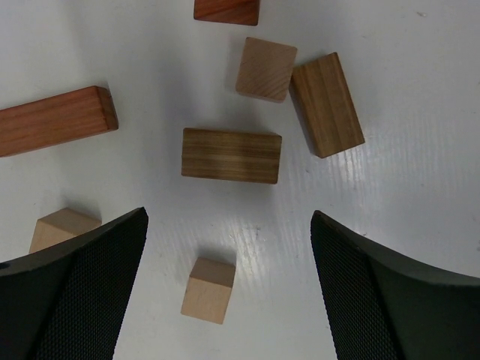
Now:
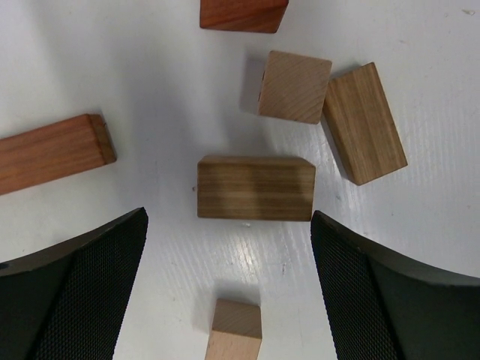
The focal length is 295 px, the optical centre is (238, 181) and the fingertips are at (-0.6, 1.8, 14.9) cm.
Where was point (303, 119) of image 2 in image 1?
[271, 96]
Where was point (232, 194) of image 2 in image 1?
[211, 157]
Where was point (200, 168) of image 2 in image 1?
[185, 133]
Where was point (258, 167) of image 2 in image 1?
[233, 135]
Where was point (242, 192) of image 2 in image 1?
[219, 155]
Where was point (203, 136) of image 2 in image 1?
[191, 109]
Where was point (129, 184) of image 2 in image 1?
[127, 149]
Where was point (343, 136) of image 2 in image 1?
[309, 114]
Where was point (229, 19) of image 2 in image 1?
[215, 11]
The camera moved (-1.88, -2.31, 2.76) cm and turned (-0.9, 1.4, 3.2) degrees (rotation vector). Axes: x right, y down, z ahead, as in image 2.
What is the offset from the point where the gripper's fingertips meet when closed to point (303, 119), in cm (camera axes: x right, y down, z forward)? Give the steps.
Match in image 1: (271, 96)
Lens distortion: small
Corrected for the turn = (271, 96) rotated by (0.9, -1.4, -3.2) degrees = (259, 90)
Parallax in x = 259 − 303 = -44 px
Pixels from centre = 259 − 238 = 21 px
Depth = (focal length × move right − pixels from centre × move ahead) ÷ parallax = (295 × (-1.88) − 21 × 2.76) ÷ (-44) = (-554.6 − 57.96) ÷ (-44) = -612.56 ÷ (-44) = 13.9 cm
Right of the camera = (x − centre x) × depth ÷ focal length = (303 − 238) × 13.9 ÷ 295 = 3.1 cm
Down from the camera = (y − centre y) × depth ÷ focal length = (119 − 181) × 13.9 ÷ 295 = -2.9 cm
Offset = (right, down, depth) − fingertips = (3.1, -2.9, 13.9) − (-0.6, 1.8, 14.9) = (3.7, -4.7, -1.0) cm
If I closed now, would that point be between the fingertips? no
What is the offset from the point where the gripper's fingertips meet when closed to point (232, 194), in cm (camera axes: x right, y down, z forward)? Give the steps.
Match in image 1: (211, 157)
Lens distortion: small
Corrected for the turn = (211, 157) rotated by (0.9, -1.4, -3.2) degrees = (202, 154)
Parallax in y = 154 − 194 = -40 px
Pixels from centre = 154 − 181 = -27 px
Depth = (focal length × move down − pixels from centre × move ahead) ÷ parallax = (295 × (-2.31) − (-27) × 2.76) ÷ (-40) = (-681.45 − (-74.52)) ÷ (-40) = -606.93 ÷ (-40) = 15.2 cm
Right of the camera = (x − centre x) × depth ÷ focal length = (232 − 238) × 15.2 ÷ 295 = -0.3 cm
Down from the camera = (y − centre y) × depth ÷ focal length = (194 − 181) × 15.2 ÷ 295 = 0.7 cm
Offset = (right, down, depth) − fingertips = (-0.3, 0.7, 15.2) − (-0.6, 1.8, 14.9) = (0.3, -1.1, 0.3) cm
If I closed now, would that point be between the fingertips? maybe
